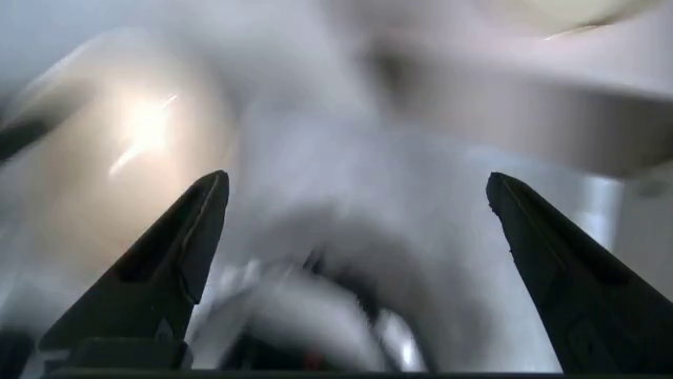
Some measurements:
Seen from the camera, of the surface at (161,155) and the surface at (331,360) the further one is the surface at (161,155).
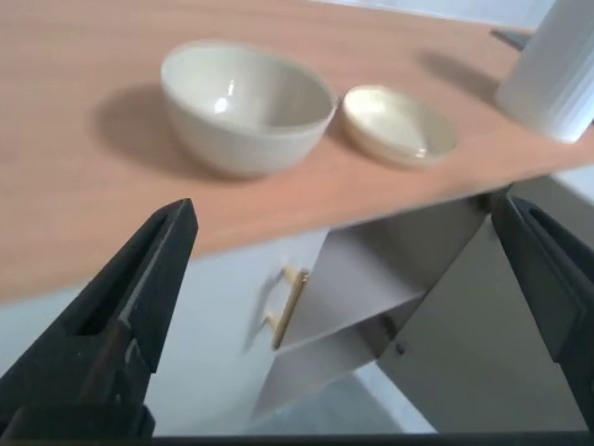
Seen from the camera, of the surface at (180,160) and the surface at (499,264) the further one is the surface at (499,264).
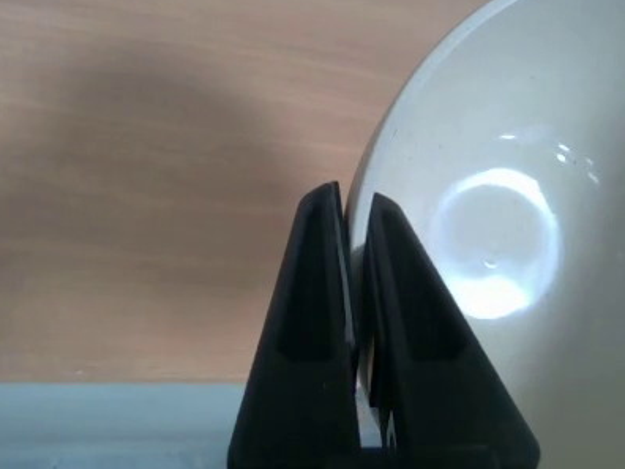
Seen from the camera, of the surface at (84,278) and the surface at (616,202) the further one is the surface at (84,278).
